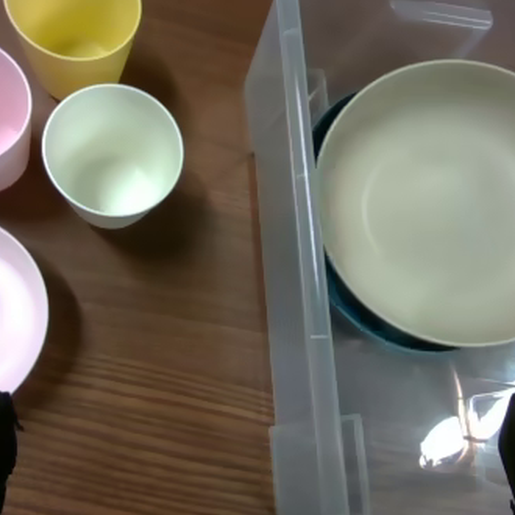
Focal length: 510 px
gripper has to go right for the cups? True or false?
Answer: False
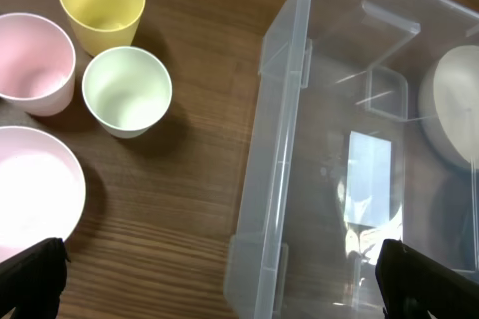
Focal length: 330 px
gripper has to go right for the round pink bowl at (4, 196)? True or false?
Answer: False
